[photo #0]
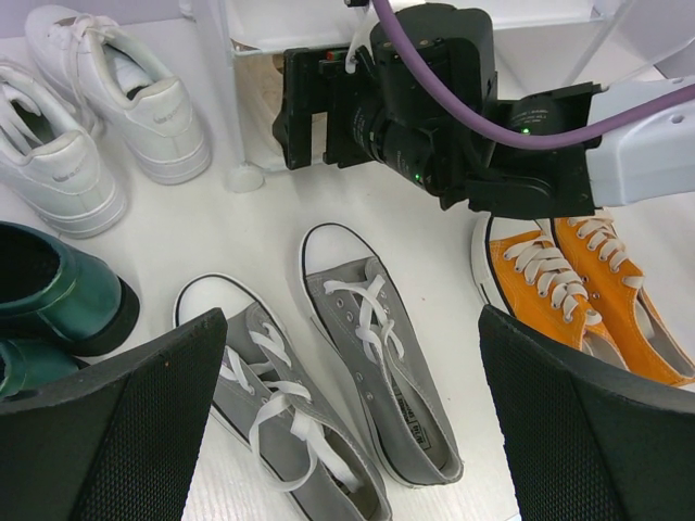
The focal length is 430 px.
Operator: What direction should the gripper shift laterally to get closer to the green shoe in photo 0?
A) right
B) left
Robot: B
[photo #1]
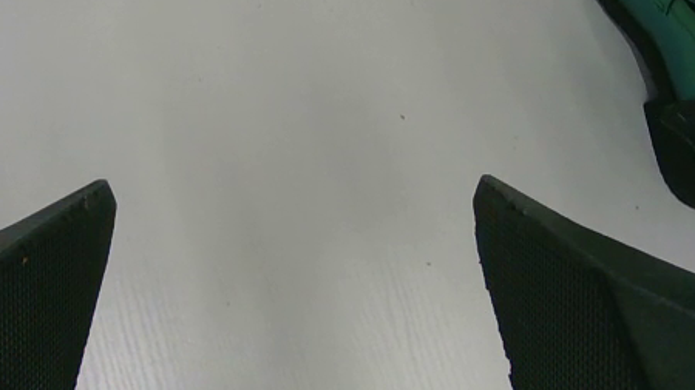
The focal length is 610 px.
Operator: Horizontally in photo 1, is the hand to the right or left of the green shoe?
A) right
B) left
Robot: B
